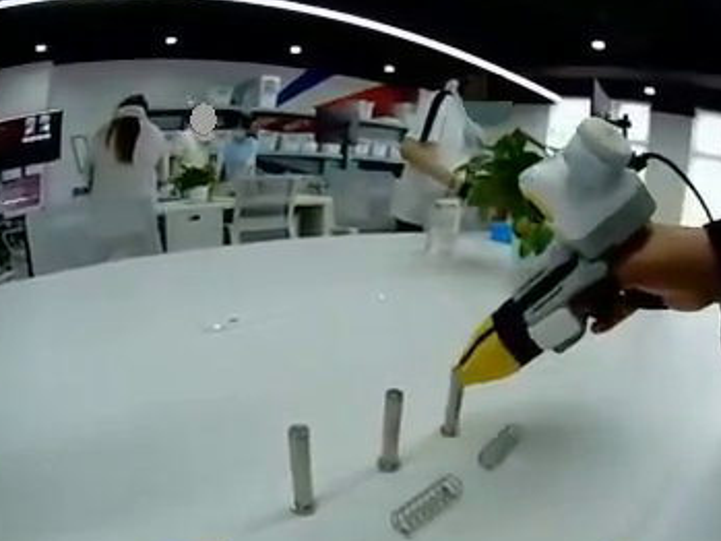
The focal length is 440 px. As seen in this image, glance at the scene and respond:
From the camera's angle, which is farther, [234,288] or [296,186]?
[296,186]

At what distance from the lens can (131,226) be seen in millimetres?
1553

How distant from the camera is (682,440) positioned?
0.296 meters

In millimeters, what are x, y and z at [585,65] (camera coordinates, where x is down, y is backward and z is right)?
(-2667, -4432, 2579)

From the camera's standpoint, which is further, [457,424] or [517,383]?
[517,383]

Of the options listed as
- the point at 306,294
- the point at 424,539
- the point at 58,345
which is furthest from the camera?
the point at 306,294

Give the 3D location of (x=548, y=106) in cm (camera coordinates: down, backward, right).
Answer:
(-252.8, -569.1, 261.4)

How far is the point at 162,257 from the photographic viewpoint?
1019mm

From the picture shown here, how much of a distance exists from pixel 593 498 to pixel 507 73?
600.6 centimetres

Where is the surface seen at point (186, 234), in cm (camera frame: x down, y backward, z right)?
(-29.4, -294.5, -123.2)

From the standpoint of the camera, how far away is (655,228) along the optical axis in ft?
0.778

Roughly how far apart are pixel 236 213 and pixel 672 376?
9.917 ft

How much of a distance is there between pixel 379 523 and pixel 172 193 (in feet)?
12.667

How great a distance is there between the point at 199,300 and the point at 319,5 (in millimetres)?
4335

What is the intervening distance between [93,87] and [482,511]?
585.4 centimetres

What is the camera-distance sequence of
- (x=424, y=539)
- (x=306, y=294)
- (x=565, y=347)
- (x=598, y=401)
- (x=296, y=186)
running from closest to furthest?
(x=424, y=539) < (x=565, y=347) < (x=598, y=401) < (x=306, y=294) < (x=296, y=186)

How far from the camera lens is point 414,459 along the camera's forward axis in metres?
0.288

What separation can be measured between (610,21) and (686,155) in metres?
2.018

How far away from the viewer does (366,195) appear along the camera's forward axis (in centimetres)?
327.7

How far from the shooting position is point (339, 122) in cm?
433.6

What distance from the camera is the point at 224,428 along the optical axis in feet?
1.044

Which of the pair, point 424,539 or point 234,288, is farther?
point 234,288

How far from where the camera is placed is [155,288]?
0.737 meters
